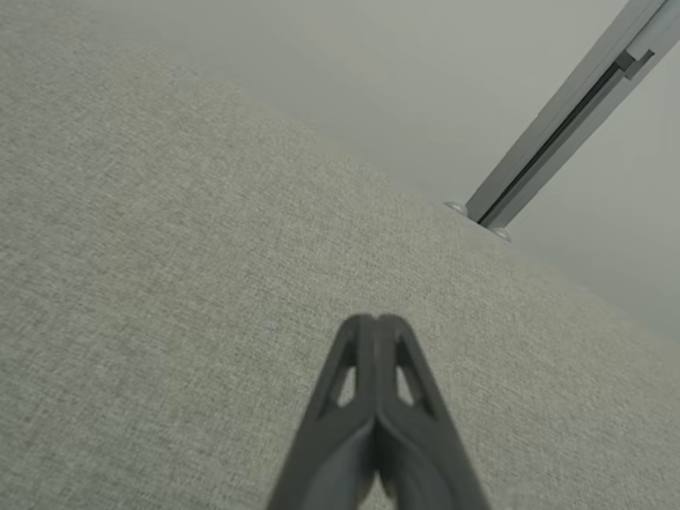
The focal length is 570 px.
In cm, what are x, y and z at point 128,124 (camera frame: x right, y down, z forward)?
(-11.0, -6.9, 31.0)

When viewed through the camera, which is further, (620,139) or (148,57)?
(620,139)

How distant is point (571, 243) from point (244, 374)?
24.49 inches

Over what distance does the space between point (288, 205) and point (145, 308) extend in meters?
0.119

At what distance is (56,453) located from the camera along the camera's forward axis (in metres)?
0.170

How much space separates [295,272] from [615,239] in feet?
1.904

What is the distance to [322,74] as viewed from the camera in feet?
2.223

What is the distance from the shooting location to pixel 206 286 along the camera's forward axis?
0.803ft

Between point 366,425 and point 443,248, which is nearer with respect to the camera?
point 366,425

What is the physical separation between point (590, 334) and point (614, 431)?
0.298 feet

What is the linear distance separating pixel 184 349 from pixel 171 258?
4.9 cm

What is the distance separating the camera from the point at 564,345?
34.9 cm

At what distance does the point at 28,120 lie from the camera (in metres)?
0.277

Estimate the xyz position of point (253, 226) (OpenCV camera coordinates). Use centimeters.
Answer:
(-4.3, -1.5, 29.1)

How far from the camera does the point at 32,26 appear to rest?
0.354 m

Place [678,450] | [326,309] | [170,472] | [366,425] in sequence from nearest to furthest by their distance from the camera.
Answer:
1. [366,425]
2. [170,472]
3. [326,309]
4. [678,450]

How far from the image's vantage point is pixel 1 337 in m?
0.190

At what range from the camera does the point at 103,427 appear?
182 mm

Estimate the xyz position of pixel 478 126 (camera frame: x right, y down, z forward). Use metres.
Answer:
(0.166, -0.155, 0.671)

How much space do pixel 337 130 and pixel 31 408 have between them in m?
0.579

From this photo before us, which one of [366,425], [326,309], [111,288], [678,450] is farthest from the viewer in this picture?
[678,450]

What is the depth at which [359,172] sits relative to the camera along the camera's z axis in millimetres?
404

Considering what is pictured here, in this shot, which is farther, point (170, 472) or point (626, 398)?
point (626, 398)
